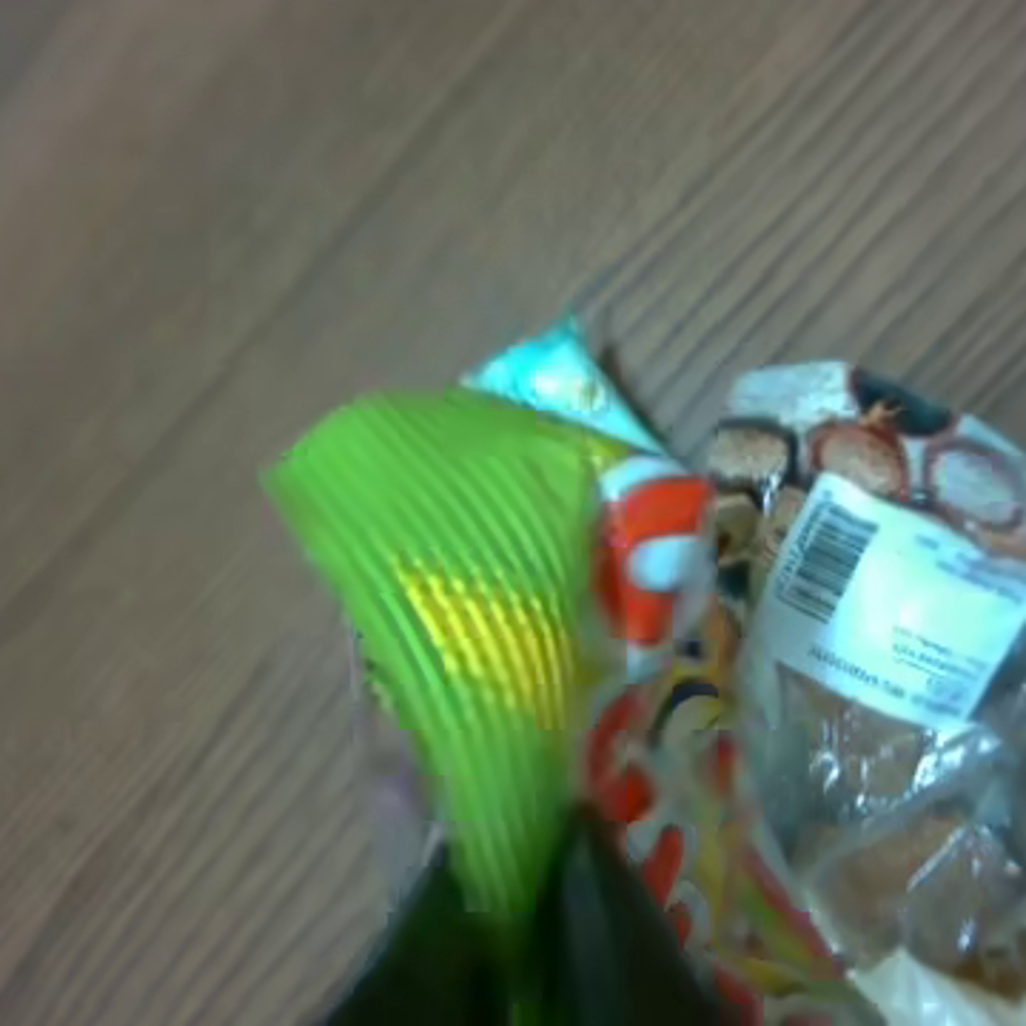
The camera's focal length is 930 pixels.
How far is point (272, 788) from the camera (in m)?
0.305
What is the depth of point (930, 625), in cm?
17.3
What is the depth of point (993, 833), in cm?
17.3
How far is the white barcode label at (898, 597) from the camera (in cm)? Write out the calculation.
True size ≈ 3.8 cm
Endpoints: (849, 697), (935, 523)
Size in the image = √((935 - 849)² + (697 - 523)²) = 194 px
Depth = focal length · true size / size in the image = 930 · 3.8 / 194 = 18.2 cm
